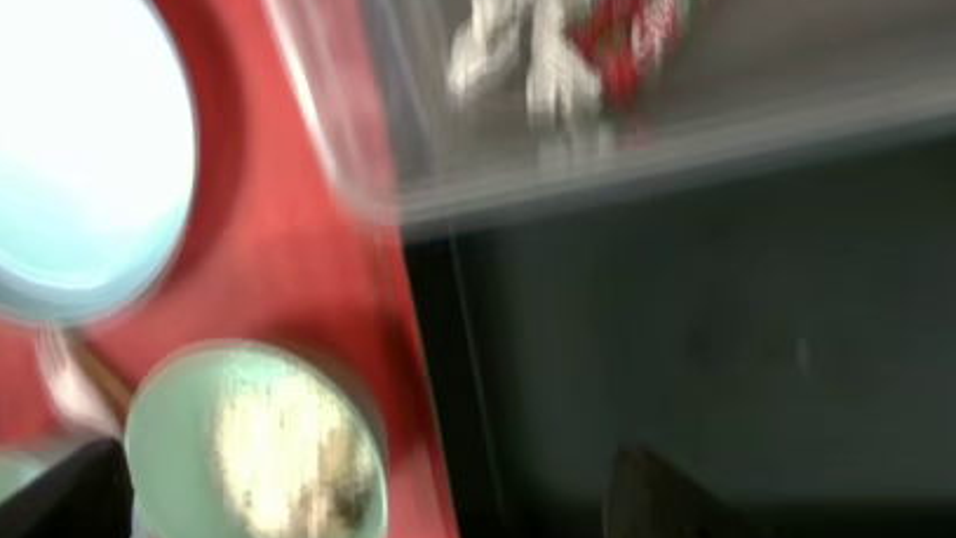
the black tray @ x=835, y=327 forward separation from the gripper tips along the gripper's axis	16 cm
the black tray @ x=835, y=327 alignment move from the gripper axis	right by 17 cm and down by 9 cm
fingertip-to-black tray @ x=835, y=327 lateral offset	right by 17 cm
